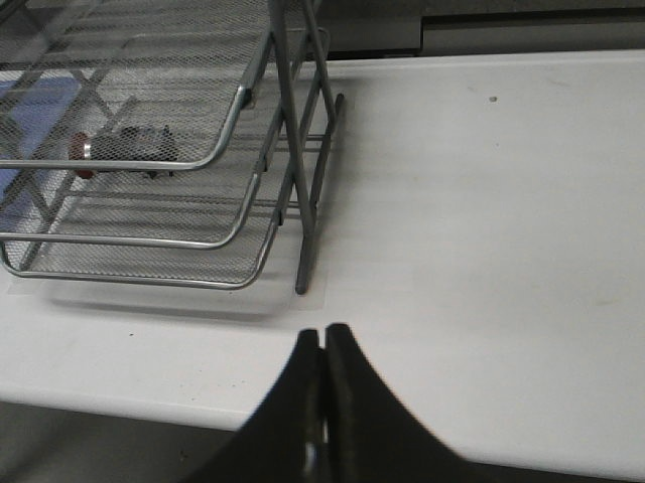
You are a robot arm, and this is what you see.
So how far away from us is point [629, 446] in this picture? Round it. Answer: Depth: 0.32 m.
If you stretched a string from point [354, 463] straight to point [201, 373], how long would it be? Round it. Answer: Straight line: 0.36 m.
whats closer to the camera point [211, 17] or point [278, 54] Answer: Closer: point [278, 54]
